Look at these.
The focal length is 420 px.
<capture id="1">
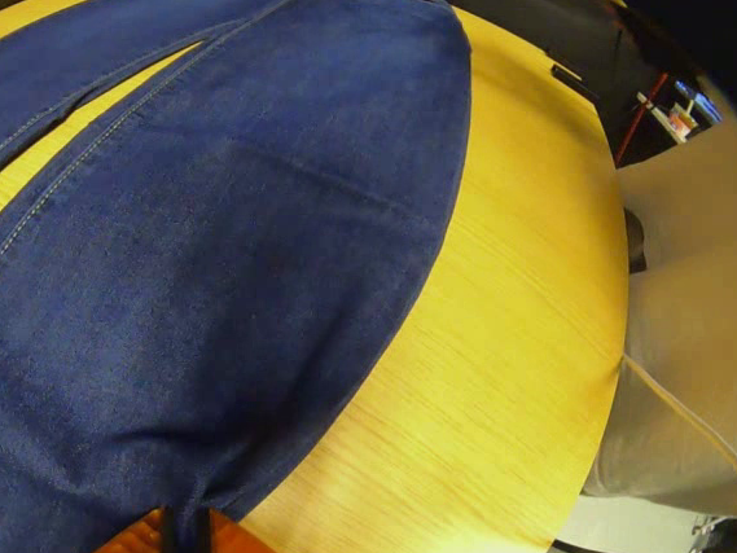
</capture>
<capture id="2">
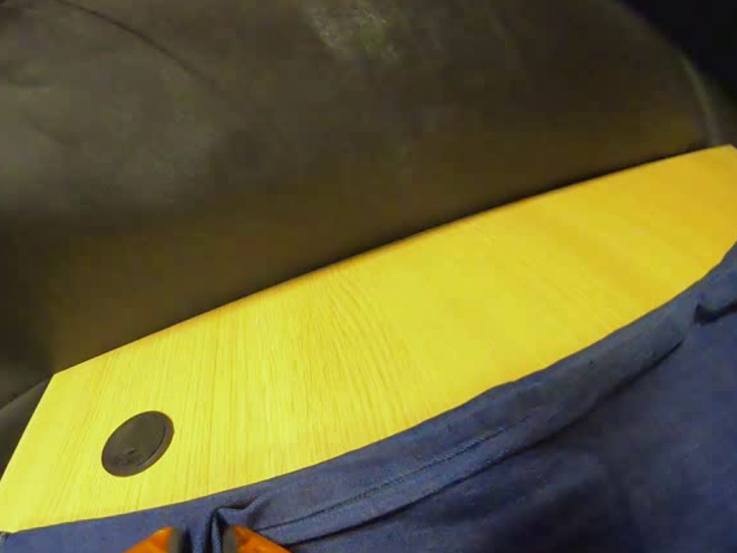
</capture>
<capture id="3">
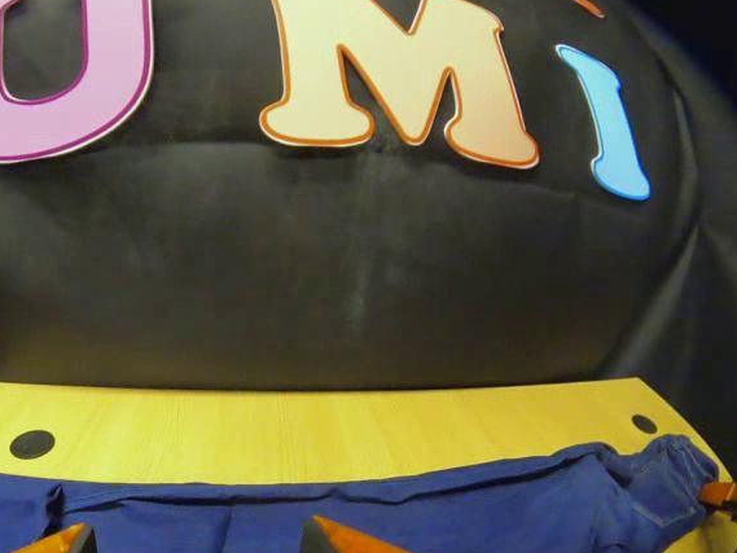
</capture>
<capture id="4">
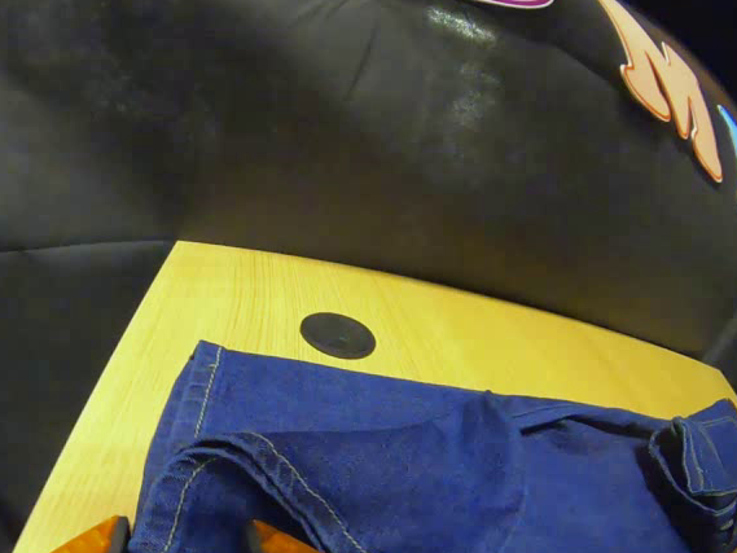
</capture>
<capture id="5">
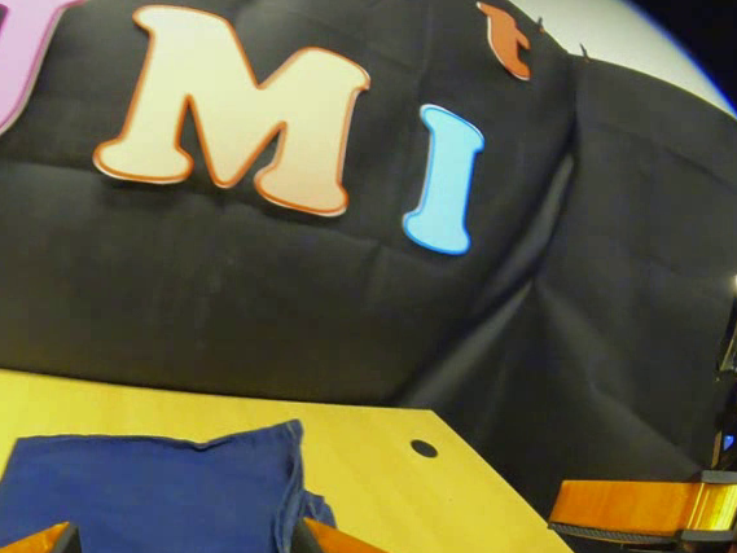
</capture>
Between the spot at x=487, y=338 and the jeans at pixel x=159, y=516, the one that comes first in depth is the jeans at pixel x=159, y=516.
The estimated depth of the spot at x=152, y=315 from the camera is 479 mm.
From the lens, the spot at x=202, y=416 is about 507 mm away.
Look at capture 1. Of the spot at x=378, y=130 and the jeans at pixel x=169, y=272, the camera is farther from the spot at x=378, y=130.
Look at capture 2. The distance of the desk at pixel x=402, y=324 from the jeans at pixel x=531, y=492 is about 143 mm.
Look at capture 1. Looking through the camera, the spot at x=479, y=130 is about 276 mm away.
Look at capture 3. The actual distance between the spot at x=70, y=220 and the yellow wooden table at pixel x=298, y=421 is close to 363 mm.
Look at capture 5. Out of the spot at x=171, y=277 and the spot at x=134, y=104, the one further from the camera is the spot at x=171, y=277.
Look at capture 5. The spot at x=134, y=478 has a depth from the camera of 314 mm.
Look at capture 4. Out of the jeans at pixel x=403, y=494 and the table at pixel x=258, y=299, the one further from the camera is the table.
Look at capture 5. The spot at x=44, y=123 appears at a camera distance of 336 mm.
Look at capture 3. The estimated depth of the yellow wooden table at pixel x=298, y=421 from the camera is 447 mm.
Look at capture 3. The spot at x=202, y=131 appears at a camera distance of 363 mm.
